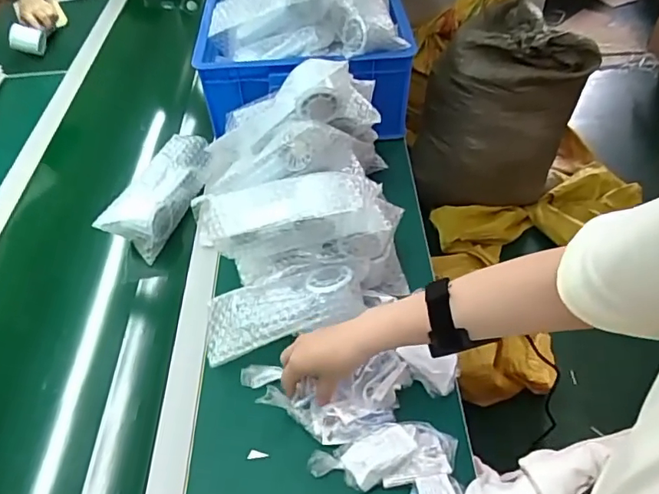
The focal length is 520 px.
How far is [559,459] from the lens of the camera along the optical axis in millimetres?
425

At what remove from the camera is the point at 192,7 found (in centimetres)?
135.5

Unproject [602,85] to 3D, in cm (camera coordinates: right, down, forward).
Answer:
(115.5, -68.3, 221.4)

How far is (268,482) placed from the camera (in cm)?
54.6

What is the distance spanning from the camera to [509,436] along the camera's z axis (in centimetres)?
127.4

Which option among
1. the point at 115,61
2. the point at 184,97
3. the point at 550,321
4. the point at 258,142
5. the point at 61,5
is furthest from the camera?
the point at 184,97

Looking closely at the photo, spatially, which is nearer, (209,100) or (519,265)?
(519,265)

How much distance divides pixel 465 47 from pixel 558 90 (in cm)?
30.1

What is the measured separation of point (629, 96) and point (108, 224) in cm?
225.2

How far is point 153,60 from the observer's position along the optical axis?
1.684 metres

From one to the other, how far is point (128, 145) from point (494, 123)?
121.0cm

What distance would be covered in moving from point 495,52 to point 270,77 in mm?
936

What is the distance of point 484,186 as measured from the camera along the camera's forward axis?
5.721ft

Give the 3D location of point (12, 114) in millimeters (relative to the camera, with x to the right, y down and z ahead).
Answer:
(-701, -293, 1157)

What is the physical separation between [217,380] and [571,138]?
1.662 metres

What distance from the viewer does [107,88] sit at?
5.427 ft

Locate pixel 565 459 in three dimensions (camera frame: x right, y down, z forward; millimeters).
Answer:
(192, 172, 424)

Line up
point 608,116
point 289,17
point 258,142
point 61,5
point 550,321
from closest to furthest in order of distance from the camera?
1. point 550,321
2. point 258,142
3. point 289,17
4. point 61,5
5. point 608,116

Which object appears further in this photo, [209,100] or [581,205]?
[581,205]

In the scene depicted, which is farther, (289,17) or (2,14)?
(2,14)

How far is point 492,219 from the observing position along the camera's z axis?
5.595 ft

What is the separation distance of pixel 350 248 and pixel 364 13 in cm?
38.6

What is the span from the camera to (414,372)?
1.947ft
